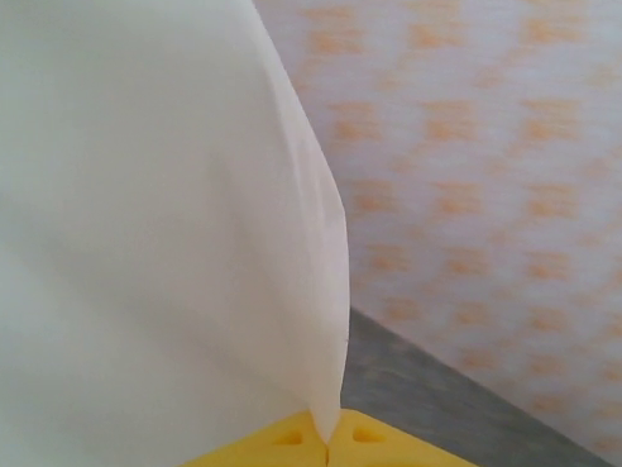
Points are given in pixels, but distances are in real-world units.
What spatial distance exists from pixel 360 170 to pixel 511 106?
0.167 metres

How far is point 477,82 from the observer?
1.532ft

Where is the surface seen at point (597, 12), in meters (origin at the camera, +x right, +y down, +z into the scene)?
(0.235, -0.182, 0.408)

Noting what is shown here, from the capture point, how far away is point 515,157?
50.4 centimetres

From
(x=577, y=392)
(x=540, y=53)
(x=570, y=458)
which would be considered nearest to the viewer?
(x=540, y=53)

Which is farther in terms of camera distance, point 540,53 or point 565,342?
point 565,342

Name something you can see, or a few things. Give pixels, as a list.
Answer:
- napkin (111,203)

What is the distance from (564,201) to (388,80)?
0.228 m

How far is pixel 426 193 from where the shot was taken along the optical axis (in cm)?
55.5

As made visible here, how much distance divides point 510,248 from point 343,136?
0.775 feet

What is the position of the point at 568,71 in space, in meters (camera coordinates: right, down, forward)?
(0.229, -0.144, 0.441)

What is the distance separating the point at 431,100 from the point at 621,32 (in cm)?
16.4

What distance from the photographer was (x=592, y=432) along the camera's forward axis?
0.758 meters

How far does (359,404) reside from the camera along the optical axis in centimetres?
59.9

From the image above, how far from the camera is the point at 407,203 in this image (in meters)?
0.570

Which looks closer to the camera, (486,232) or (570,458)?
(486,232)

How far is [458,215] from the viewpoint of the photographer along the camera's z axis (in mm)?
564

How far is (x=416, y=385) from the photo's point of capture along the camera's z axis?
0.668 meters
